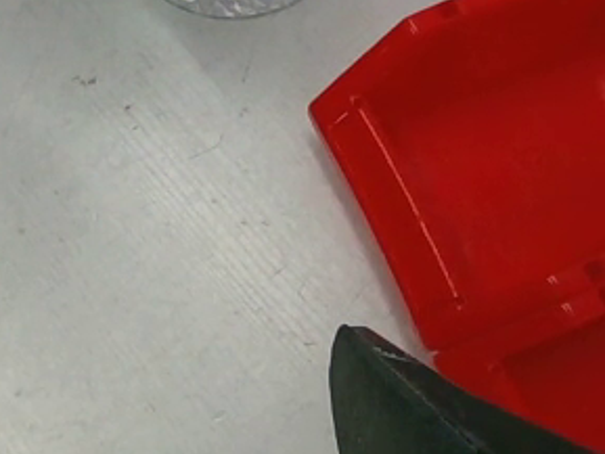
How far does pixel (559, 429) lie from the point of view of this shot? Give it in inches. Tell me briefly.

Approximately 14.6 inches.

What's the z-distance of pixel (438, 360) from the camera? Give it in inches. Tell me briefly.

Looks like 13.7 inches.

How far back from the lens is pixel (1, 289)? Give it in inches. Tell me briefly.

That's 14.9 inches.

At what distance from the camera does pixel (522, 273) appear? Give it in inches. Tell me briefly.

About 15.3 inches from the camera.

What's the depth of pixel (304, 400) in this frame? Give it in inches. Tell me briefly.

It's roughly 14.7 inches from the lens.

